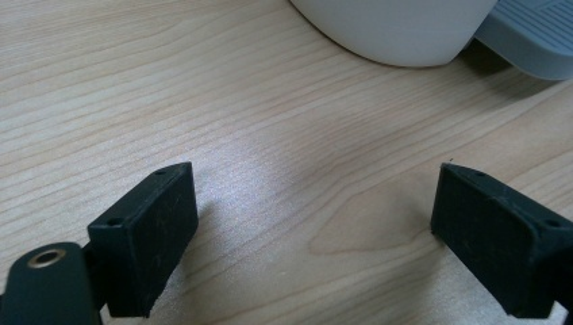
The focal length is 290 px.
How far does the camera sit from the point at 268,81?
0.132 meters

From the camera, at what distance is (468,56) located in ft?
0.464

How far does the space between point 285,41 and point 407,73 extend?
0.060m

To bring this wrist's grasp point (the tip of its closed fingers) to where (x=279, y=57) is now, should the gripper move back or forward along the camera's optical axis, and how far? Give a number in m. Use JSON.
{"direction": "forward", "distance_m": 0.026}

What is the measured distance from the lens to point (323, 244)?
0.098m

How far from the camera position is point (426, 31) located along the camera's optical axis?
11.5 cm

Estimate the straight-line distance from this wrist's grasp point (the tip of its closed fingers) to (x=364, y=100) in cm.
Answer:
4.4

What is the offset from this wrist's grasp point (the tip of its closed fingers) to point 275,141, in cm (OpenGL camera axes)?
(-1.4, 1.6, -0.4)

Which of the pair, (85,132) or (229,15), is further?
(229,15)

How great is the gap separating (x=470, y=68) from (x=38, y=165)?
18.9 cm

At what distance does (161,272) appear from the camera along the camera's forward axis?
0.230 feet

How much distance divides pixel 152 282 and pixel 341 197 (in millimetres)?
66

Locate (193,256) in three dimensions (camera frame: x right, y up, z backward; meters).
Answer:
(-0.030, -0.031, -0.096)

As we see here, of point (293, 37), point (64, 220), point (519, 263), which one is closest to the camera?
point (519, 263)

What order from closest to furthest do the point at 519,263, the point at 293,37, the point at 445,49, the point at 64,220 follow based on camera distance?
1. the point at 519,263
2. the point at 64,220
3. the point at 445,49
4. the point at 293,37

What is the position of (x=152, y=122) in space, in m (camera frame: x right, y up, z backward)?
(-0.056, 0.017, -0.121)

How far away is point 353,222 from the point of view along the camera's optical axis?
10.2 cm

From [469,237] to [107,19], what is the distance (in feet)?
0.609

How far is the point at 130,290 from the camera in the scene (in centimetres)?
6.2

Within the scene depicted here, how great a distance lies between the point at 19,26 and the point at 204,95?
109 millimetres

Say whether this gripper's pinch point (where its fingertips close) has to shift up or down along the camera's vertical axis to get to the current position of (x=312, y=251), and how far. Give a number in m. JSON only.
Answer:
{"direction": "down", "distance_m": 0.022}

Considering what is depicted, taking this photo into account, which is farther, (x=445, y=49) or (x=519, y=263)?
(x=445, y=49)

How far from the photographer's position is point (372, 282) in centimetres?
9.2

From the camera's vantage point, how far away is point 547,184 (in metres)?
0.109

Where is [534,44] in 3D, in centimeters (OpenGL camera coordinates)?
(8.6, 4.1, -10.2)

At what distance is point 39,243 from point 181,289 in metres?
0.052

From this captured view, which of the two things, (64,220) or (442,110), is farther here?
(442,110)
